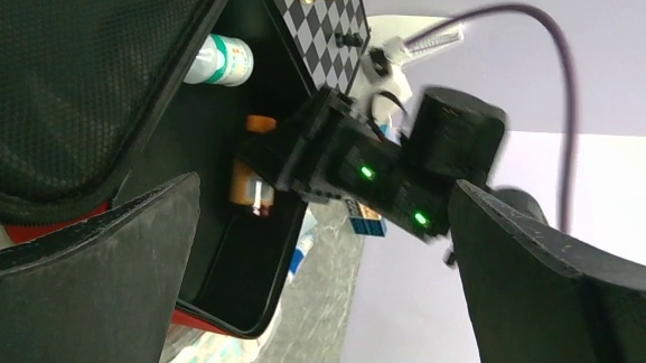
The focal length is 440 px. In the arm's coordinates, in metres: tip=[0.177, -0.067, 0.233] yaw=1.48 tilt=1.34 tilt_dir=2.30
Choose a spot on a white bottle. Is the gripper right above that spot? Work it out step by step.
White bottle: at (224, 59)
Going straight down, the gripper lands at: (27, 162)
Gap right in the picture: about 0.198 m
Gap up in the picture: about 0.063 m
Picture right, in the arm's axes = (cos(yaw), sin(yaw)) = (cos(1.48), sin(1.48)) = (0.091, 0.996)
Picture up, in the arm's axes = (-sin(yaw), cos(yaw)) = (-0.996, 0.091)
Move = gap right * picture right + gap up * picture up = 0.198 * (0.091, 0.996) + 0.063 * (-0.996, 0.091) = (-0.045, 0.203) m
New position = tip + move = (0.177, -0.067) + (-0.045, 0.203) = (0.132, 0.136) m
Distance to move = sqrt((-0.045)^2 + 0.203^2) = 0.208 m
Lined up (within 0.02 m)? 0.208 >= 0.02, so no
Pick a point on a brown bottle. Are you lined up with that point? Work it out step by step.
Brown bottle: at (251, 192)
Going straight down, the gripper lands at: (27, 162)
Gap right in the picture: about 0.231 m
Gap up in the picture: about -0.060 m
Picture right, in the arm's axes = (cos(yaw), sin(yaw)) = (cos(1.48), sin(1.48)) = (0.091, 0.996)
Picture up, in the arm's axes = (-sin(yaw), cos(yaw)) = (-0.996, 0.091)
Move = gap right * picture right + gap up * picture up = 0.231 * (0.091, 0.996) + (-0.060) * (-0.996, 0.091) = (0.081, 0.225) m
New position = tip + move = (0.177, -0.067) + (0.081, 0.225) = (0.258, 0.158) m
Distance to move = sqrt(0.081^2 + 0.225^2) = 0.239 m
Lined up (within 0.02 m)? 0.239 >= 0.02, so no
